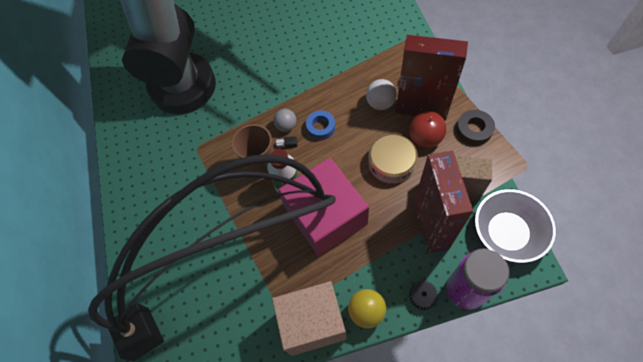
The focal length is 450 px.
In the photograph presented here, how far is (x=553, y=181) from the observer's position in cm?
163.7

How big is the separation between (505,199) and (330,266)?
0.31m

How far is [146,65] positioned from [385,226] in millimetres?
496

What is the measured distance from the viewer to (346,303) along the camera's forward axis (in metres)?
0.72

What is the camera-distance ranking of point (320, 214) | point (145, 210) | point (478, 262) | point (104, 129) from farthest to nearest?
point (104, 129)
point (145, 210)
point (320, 214)
point (478, 262)

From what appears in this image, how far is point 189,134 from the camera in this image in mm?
877

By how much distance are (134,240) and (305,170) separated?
0.23m

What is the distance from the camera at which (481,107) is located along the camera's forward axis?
179.3 cm

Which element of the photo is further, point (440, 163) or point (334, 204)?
point (334, 204)

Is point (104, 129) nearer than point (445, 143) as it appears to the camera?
No

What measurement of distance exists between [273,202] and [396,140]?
0.24 meters

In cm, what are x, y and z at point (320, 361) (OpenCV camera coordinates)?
(-0.2, 27.4, 68.6)

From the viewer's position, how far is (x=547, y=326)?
56.19 inches

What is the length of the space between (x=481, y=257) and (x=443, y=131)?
26.2cm

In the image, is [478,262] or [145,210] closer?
[478,262]

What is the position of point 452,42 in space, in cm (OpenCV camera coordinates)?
(20.5, -21.7, 70.9)

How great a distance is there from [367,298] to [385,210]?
17.4 centimetres

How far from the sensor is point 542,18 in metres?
1.97

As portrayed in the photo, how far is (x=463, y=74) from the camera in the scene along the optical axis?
1.87 meters

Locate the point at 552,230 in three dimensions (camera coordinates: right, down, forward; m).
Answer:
(0.364, 0.078, 0.712)

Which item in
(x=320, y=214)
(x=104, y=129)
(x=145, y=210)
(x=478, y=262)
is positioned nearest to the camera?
(x=478, y=262)

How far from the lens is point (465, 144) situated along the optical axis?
82.7cm

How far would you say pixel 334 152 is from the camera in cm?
83.8
